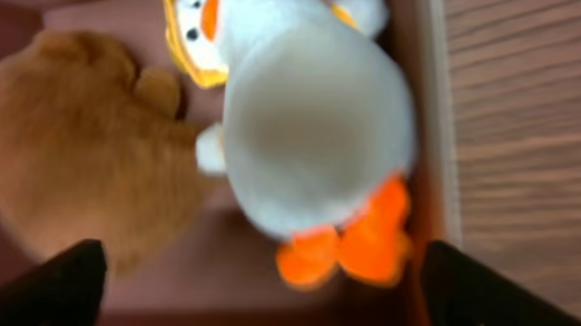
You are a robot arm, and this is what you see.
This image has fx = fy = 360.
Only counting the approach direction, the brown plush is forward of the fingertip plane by four centimetres.
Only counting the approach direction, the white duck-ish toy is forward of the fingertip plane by four centimetres.
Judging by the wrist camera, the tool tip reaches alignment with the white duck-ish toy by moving up.
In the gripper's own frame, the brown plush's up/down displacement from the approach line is one centimetre up.
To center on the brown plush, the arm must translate left.
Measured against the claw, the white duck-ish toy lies right.
